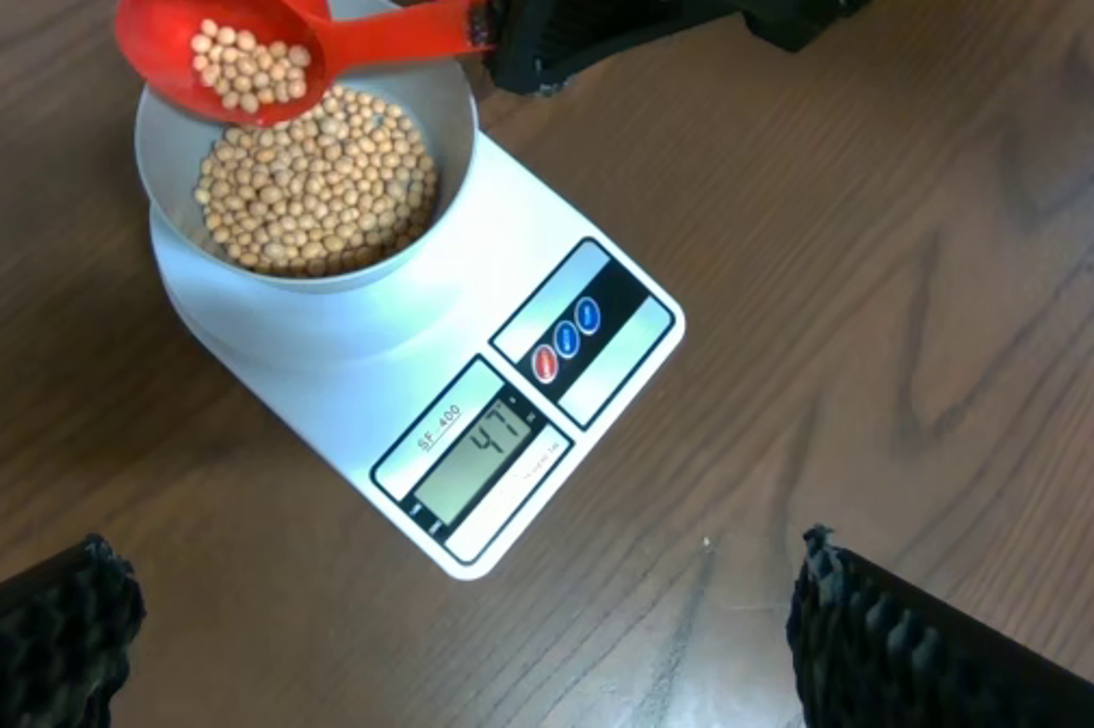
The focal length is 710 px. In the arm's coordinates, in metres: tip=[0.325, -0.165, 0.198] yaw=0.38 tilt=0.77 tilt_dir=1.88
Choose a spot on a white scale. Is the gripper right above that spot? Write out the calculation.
White scale: pixel (603, 339)
Where the gripper would land: (430, 570)
Error right in the image ≈ 0.072 m
Error up in the image ≈ 0.095 m
Image right, in the arm's axes = (cos(yaw), sin(yaw)) = (cos(0.38), sin(0.38)) = (0.929, 0.371)
Image up, in the arm's axes = (-sin(yaw), cos(yaw)) = (-0.371, 0.929)
Move = error right × image right + error up × image up = 0.072 × (0.929, 0.371) + 0.095 × (-0.371, 0.929) = (0.032, 0.115) m
Target = tip + move = (0.325, -0.165) + (0.032, 0.115) = (0.357, -0.050) m
Length of the move = √(0.032² + 0.115²) = 0.119 m
Lined up (within 0.02 m)? 0.119 ≥ 0.02, so no
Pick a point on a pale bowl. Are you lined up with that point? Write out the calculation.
Pale bowl: pixel (319, 310)
Where the gripper would land: (430, 570)
Error right in the image ≈ -0.046 m
Error up in the image ≈ 0.097 m
Image right, in the arm's axes = (cos(yaw), sin(yaw)) = (cos(0.38), sin(0.38)) = (0.929, 0.371)
Image up, in the arm's axes = (-sin(yaw), cos(yaw)) = (-0.371, 0.929)
Move = error right × image right + error up × image up = -0.046 × (0.929, 0.371) + 0.097 × (-0.371, 0.929) = (-0.079, 0.073) m
Target = tip + move = (0.325, -0.165) + (-0.079, 0.073) = (0.246, -0.092) m
Length of the move = √((-0.079)² + 0.073²) = 0.108 m
Lined up (within 0.02 m)? 0.108 ≥ 0.02, so no
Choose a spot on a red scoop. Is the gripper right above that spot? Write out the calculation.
Red scoop: pixel (219, 40)
Where the gripper would land: (430, 570)
Error right in the image ≈ -0.075 m
Error up in the image ≈ 0.167 m
Image right, in the arm's axes = (cos(yaw), sin(yaw)) = (cos(0.38), sin(0.38)) = (0.929, 0.371)
Image up, in the arm's axes = (-sin(yaw), cos(yaw)) = (-0.371, 0.929)
Move = error right × image right + error up × image up = -0.075 × (0.929, 0.371) + 0.167 × (-0.371, 0.929) = (-0.132, 0.127) m
Target = tip + move = (0.325, -0.165) + (-0.132, 0.127) = (0.193, -0.038) m
Length of the move = √((-0.132)² + 0.127²) = 0.183 m
Lined up (within 0.02 m)? 0.183 ≥ 0.02, so no
